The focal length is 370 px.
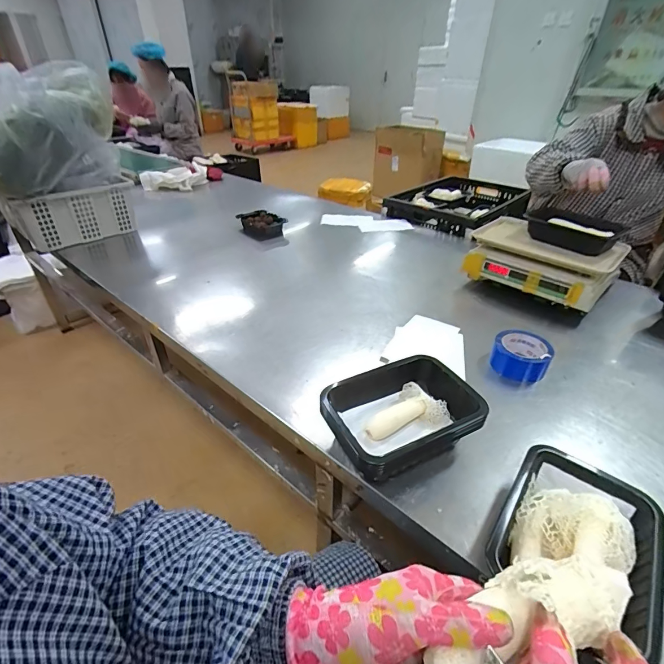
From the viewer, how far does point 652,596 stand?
0.381 meters

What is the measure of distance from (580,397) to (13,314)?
86.01 inches

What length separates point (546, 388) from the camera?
713 mm

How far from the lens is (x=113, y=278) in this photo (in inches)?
50.34

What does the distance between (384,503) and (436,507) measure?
0.069 m

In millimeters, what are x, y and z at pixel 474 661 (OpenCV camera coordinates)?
(86, 198, 224)

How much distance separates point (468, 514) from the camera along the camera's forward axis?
0.499 meters

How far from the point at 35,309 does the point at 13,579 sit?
1.943 m

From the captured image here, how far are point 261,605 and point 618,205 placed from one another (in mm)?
1528

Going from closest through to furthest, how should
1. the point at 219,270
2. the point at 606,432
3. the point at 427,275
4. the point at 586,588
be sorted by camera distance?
the point at 586,588 < the point at 606,432 < the point at 427,275 < the point at 219,270

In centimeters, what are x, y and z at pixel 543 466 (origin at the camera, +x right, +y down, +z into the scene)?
(29.6, 18.7, 52.2)

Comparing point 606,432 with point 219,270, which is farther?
point 219,270

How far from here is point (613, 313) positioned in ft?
3.139

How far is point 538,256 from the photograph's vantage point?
0.943m

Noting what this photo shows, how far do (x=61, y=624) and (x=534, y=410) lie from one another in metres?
0.684

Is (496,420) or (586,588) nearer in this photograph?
(586,588)

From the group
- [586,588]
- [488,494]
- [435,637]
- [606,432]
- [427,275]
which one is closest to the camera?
[435,637]

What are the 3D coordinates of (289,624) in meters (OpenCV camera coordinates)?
(-0.028, 0.190, 0.242)

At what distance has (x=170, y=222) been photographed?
137.3 centimetres

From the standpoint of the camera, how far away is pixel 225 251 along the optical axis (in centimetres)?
127.9

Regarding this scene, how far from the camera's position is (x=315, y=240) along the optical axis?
4.279 feet

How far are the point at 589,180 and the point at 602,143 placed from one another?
0.400 metres

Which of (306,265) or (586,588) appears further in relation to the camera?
(306,265)
